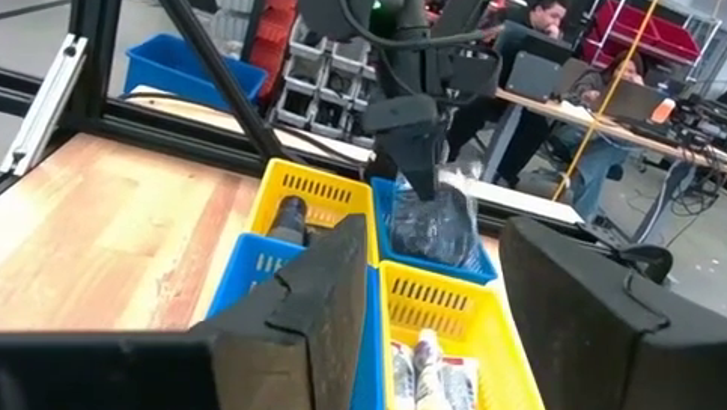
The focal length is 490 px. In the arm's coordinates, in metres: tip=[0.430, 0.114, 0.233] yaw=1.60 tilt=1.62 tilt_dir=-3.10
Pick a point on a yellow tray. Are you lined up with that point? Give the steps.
Yellow tray: pixel (337, 198)
Going straight down, the gripper lands: below the image
Offset right in the image: about -0.011 m
Offset up in the image: about 0.386 m
Image right, in the arm's axes = (cos(yaw), sin(yaw)) = (cos(1.60), sin(1.60)) = (-0.029, 1.000)
Image up, in the arm's axes = (-sin(yaw), cos(yaw)) = (-1.000, -0.029)
Move = offset right * image right + offset up * image up = -0.011 * (-0.029, 1.000) + 0.386 * (-1.000, -0.029) = (-0.386, -0.022) m
New position = tip + move = (0.430, 0.114) + (-0.386, -0.022) = (0.044, 0.092) m
Distance to move = sqrt((-0.386)^2 + (-0.022)^2) = 0.387 m
Lined up (within 0.02 m)? 0.387 >= 0.02, so no
